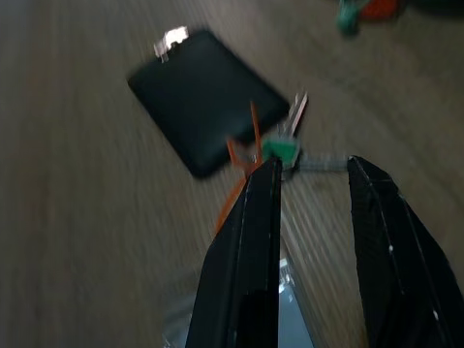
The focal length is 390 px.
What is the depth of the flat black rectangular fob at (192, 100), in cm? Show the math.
Physical size ≈ 6.5 cm
Edges: (159, 127), (243, 61)
Size in the image = √((243 - 159)² + (127 - 61)²) = 107 px
Distance from the camera = focal length × physical size / size in the image = 390 × 6.5 / 107 = 23.7 cm
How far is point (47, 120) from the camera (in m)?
0.269
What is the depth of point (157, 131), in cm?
23.7
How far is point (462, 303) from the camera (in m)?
0.066
